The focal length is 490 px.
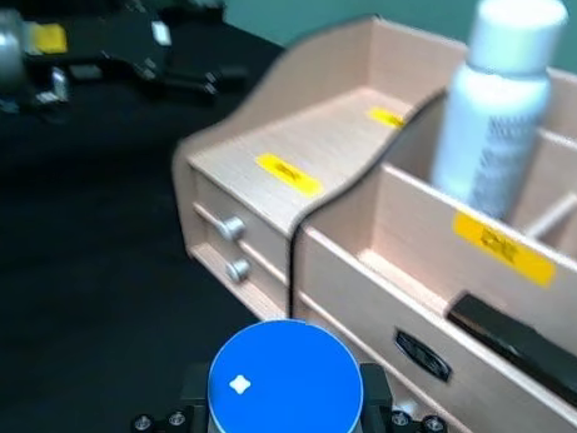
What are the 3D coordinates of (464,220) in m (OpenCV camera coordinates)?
(0.085, 0.002, 0.242)

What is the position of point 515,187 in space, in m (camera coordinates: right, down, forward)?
(0.112, -0.015, 0.250)

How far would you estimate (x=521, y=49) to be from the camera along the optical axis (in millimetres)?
207

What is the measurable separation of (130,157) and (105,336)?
22.2 cm

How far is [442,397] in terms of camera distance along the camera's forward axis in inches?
8.71

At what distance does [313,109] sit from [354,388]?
262mm

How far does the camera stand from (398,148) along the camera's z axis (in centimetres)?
27.4

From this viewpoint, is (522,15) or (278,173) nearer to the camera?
(522,15)

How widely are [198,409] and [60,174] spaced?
377 millimetres

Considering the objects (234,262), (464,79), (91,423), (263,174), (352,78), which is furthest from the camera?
(352,78)

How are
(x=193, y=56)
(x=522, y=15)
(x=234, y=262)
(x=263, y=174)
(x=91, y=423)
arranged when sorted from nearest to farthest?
(x=522, y=15)
(x=91, y=423)
(x=263, y=174)
(x=234, y=262)
(x=193, y=56)

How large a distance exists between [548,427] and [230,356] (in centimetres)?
11.9

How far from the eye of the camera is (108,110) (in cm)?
55.5

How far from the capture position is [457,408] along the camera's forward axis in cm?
21.6

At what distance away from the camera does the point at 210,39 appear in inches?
29.28

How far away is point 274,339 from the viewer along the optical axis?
16.0 centimetres

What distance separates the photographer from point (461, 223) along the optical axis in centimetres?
24.5

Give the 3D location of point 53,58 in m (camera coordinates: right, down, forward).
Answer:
(-0.156, -0.105, 0.320)

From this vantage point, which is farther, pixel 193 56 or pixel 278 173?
pixel 193 56

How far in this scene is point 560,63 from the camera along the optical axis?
1.462ft

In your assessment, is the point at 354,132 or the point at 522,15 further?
the point at 354,132

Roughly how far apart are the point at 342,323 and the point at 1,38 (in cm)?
27.8

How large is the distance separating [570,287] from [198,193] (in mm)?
221
